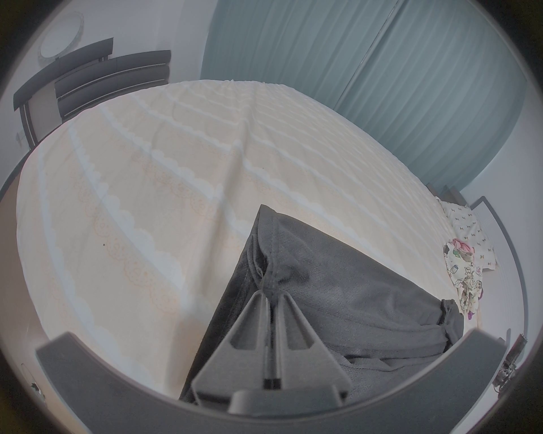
From the lens, pixel (209,222) is about 4.7in away.
Measured from the camera, the closer of pixel (160,280) and pixel (402,269) is pixel (160,280).
Weighing pixel (327,220) against pixel (205,310) for camera distance, the nearer is pixel (205,310).
Pixel (386,311) and pixel (402,269) are 3.9in apart.
Taking depth into account, pixel (160,280) and pixel (327,220) are 7.1in apart.
Seen from the camera, pixel (343,258) lies at a depth of 5.6in.
Pixel (386,311) lies at roughly 4.9in from the camera.
